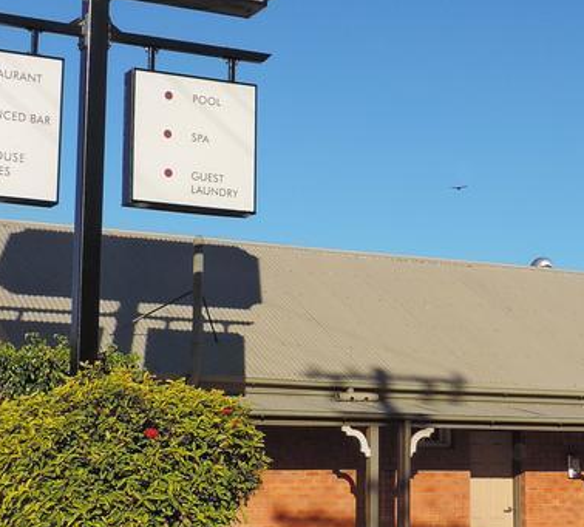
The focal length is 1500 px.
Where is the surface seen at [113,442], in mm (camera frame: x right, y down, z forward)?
(-1409, 1417, 12239)

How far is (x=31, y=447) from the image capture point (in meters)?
12.3

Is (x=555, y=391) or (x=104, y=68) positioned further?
(x=555, y=391)

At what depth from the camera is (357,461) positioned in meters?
21.2

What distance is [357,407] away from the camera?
1980 cm

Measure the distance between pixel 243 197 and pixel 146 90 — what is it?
1.46 m

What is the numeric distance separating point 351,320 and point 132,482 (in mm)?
10837

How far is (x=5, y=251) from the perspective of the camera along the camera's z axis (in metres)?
22.2

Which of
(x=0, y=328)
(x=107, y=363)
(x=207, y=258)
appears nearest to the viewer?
(x=107, y=363)

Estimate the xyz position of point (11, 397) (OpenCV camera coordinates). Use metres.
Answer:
(-2.68, 1.28, 14.84)

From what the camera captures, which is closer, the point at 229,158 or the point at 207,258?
the point at 229,158

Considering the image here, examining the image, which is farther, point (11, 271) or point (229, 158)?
point (11, 271)

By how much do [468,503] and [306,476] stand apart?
9.01 feet

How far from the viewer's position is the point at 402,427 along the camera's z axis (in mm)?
19861

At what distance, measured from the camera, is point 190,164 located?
15187 mm

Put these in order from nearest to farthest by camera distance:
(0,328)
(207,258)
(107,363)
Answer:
(107,363), (0,328), (207,258)

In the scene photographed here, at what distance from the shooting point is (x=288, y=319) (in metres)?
22.2

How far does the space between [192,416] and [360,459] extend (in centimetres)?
894

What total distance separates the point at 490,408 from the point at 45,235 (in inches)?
286

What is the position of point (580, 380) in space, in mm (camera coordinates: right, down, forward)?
(4297, 1761, 22244)

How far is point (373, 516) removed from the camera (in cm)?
1984

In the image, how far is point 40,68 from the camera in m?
14.7

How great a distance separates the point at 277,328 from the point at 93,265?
24.0 ft
